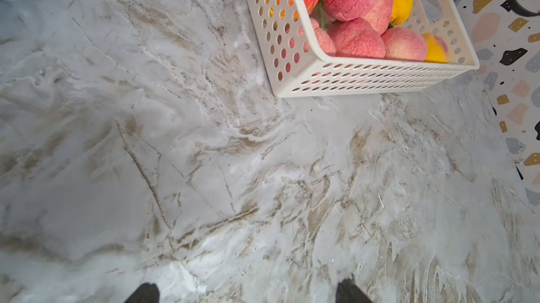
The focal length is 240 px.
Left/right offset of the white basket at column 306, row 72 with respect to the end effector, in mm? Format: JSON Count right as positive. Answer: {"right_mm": 52}
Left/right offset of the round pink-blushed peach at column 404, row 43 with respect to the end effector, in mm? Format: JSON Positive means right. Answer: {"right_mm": 198}
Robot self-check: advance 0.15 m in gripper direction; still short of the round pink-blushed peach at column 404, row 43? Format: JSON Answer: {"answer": true}
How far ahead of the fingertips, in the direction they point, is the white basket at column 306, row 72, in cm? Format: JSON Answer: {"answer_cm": 16.6}
